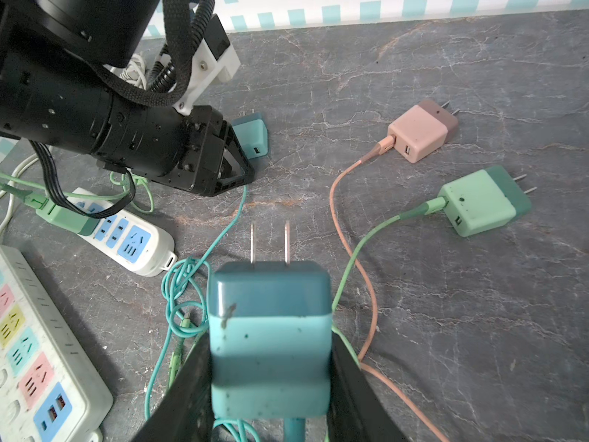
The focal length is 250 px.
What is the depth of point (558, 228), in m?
0.191
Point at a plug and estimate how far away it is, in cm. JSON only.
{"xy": [487, 201], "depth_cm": 18.9}
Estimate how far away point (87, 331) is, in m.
0.283
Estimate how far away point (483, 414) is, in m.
0.163
